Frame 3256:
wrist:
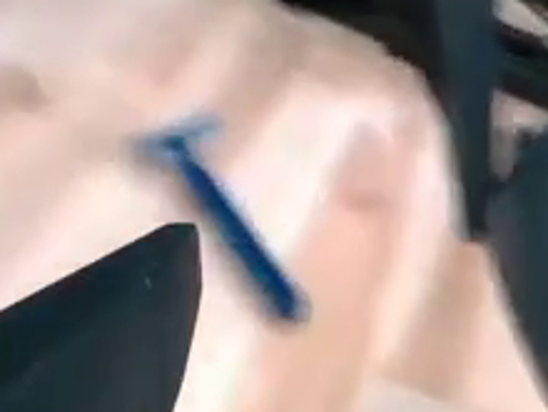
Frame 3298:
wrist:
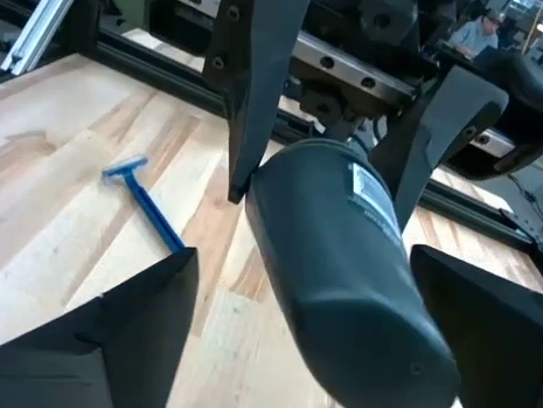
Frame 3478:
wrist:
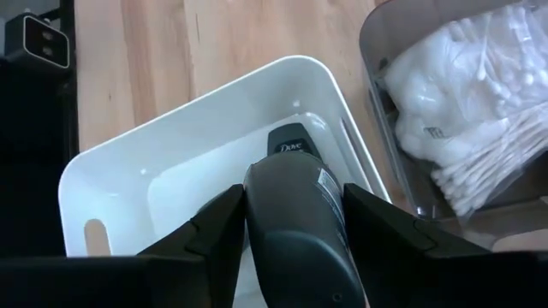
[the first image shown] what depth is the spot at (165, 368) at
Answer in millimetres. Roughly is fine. 99 millimetres.
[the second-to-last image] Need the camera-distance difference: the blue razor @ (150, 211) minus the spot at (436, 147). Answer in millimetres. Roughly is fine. 189 millimetres.
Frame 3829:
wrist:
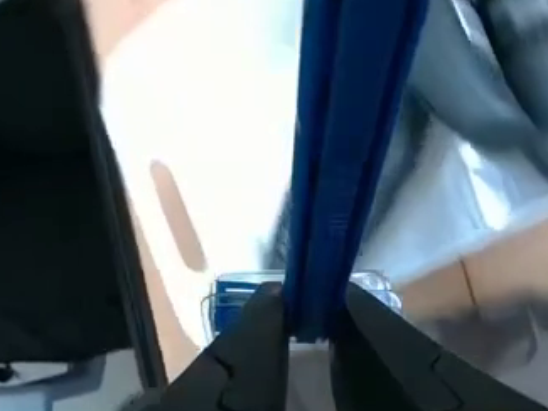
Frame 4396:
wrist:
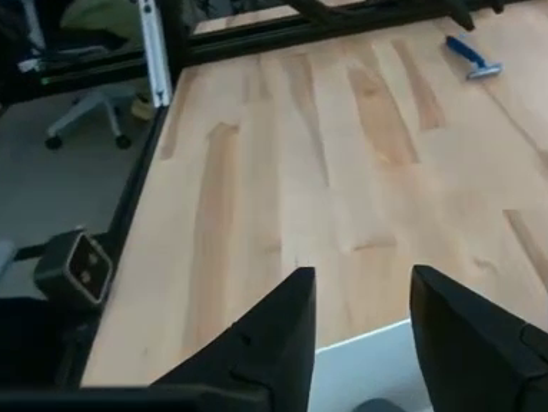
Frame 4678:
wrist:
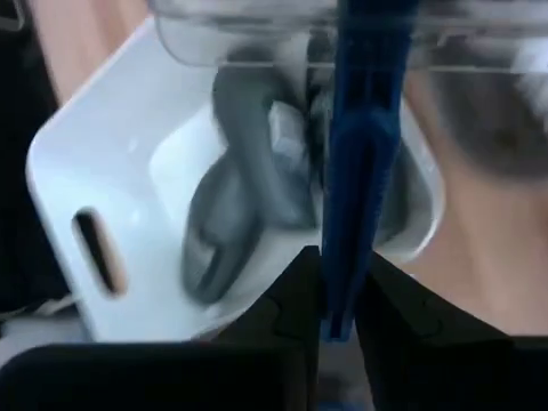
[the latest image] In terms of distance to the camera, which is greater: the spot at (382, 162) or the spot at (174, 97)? The spot at (174, 97).
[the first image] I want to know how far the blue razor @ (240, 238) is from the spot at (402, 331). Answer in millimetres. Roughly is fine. 79 millimetres.
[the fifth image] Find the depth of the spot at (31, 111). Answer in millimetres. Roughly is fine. 2894 millimetres.
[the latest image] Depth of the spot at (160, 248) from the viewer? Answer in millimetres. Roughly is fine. 258 millimetres.
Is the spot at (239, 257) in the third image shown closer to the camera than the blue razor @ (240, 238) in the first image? Yes.
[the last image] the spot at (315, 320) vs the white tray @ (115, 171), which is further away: The white tray @ (115, 171).
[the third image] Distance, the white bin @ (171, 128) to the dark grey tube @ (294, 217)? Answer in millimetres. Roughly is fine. 143 millimetres.
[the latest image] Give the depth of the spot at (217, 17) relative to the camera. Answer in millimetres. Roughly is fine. 177 millimetres.
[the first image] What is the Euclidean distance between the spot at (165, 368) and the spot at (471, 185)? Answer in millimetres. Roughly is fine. 85 millimetres.
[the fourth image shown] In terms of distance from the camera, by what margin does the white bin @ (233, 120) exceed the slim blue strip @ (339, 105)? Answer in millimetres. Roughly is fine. 238 millimetres.
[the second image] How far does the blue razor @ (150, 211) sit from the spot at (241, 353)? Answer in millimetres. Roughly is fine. 142 millimetres.
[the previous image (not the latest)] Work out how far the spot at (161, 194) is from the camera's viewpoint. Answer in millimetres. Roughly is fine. 473 millimetres.
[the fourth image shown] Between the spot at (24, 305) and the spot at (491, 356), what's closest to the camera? The spot at (491, 356).
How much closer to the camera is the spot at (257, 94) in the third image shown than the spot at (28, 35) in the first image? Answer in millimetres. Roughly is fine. 250 millimetres.
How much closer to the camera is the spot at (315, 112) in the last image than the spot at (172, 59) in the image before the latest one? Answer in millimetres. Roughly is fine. 507 millimetres.
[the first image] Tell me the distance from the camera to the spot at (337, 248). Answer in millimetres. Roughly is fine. 373 millimetres.
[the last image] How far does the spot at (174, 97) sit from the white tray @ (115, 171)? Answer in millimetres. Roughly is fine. 70 millimetres.
